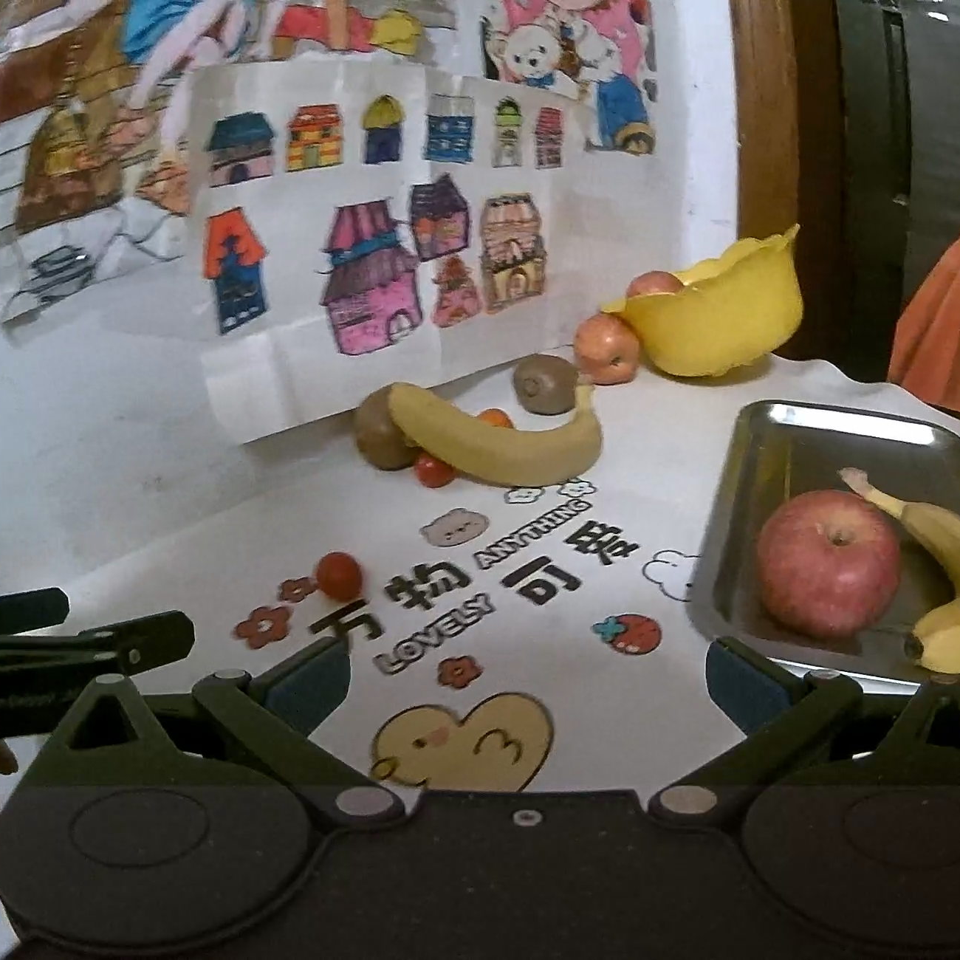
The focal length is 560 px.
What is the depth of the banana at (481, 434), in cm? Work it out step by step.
True size ≈ 13.1 cm
Endpoints: (405, 434), (602, 435)
Size in pixels = √((602 - 405)² + (435 - 434)²) = 197 px
Distance = focal length × true size / size in pixels = 560 × 13.1 / 197 = 37.2 cm
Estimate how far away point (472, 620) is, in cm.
25.9
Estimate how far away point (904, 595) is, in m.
0.247
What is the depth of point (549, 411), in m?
0.455
